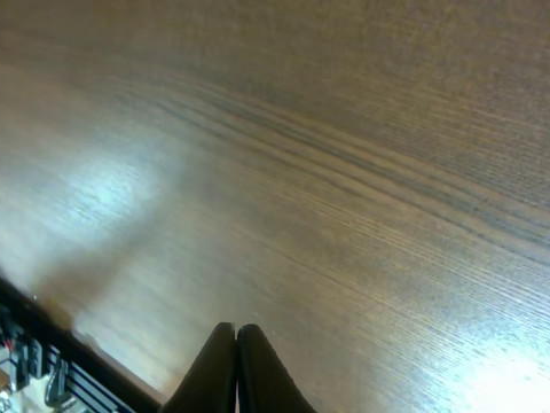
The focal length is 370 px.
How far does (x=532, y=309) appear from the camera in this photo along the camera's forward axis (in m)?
0.238

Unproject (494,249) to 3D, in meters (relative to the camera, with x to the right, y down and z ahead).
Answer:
(0.132, 0.026, 0.238)

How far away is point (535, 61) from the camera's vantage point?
0.209 metres

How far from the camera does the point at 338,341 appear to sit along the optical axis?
296 mm

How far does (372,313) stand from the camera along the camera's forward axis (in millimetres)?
279

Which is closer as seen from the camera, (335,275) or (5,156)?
(335,275)

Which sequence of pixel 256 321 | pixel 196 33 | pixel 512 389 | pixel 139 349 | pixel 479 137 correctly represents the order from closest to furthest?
pixel 479 137, pixel 512 389, pixel 196 33, pixel 256 321, pixel 139 349

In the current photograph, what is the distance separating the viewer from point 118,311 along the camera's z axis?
40.0 centimetres

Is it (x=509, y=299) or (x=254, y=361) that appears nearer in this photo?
(x=254, y=361)

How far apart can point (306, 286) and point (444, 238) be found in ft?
0.343

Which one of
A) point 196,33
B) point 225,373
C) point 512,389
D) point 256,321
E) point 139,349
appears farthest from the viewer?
point 139,349

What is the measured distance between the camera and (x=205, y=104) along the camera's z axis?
11.54 inches

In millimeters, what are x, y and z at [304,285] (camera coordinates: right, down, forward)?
(22, 62, 296)

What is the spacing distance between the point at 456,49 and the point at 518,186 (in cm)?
8.5

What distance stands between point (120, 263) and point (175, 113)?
17.6 centimetres

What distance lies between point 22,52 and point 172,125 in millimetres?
212

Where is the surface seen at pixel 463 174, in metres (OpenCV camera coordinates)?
(0.112, -0.019, 0.235)

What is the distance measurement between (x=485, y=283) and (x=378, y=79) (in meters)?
0.144

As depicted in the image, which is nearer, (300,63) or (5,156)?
(300,63)

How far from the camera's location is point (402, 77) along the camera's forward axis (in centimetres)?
23.5

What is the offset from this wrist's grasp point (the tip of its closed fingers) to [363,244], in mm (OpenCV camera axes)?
(72, -8, 176)

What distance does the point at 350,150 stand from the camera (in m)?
0.258

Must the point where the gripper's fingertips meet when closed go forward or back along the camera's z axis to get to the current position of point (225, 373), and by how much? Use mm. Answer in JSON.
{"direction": "back", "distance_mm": 28}

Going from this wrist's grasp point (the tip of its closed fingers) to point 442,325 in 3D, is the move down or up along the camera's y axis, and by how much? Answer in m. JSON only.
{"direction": "down", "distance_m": 0.045}

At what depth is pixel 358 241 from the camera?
27.1 cm

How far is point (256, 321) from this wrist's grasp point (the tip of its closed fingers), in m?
0.240

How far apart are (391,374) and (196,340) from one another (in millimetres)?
179
